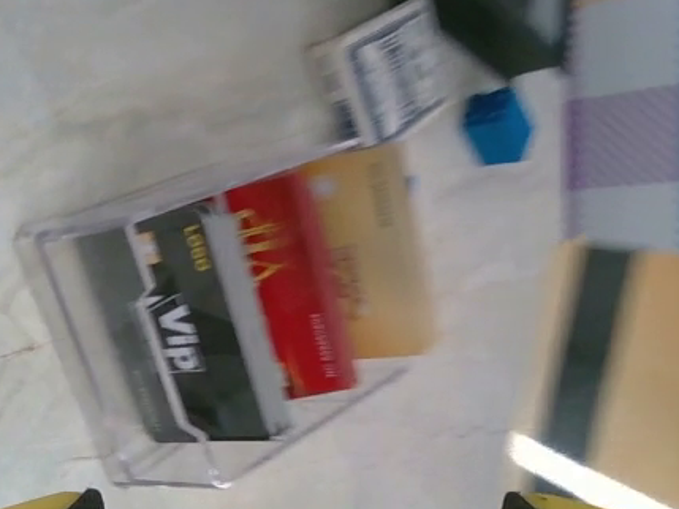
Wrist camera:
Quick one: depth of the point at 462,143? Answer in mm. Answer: 434mm
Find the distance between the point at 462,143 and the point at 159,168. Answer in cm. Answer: 24.5cm
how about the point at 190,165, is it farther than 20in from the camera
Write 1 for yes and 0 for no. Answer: 0
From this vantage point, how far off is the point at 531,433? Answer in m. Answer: 0.149m
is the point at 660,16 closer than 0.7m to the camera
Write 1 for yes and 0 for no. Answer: 1
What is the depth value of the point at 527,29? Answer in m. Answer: 0.417m
